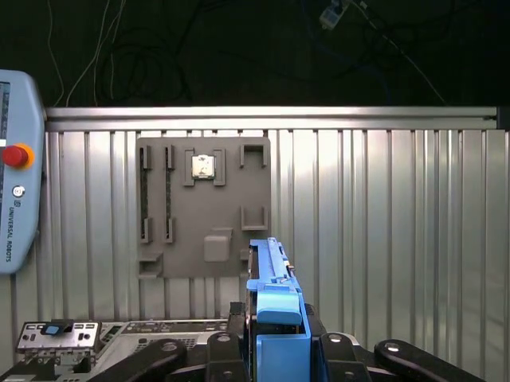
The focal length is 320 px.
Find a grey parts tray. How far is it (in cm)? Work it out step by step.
Position in the image: (204, 187)
Endpoints: (203, 138), (203, 276)
Span in the image = 276 - 138 = 138 px
Physical span: about 21.4 cm
Distance = focal length * physical span / span in the image = 320 * 21.4 / 138 = 49.6 cm
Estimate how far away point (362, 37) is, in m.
1.326
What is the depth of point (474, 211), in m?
0.515
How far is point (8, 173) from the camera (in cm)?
44.8
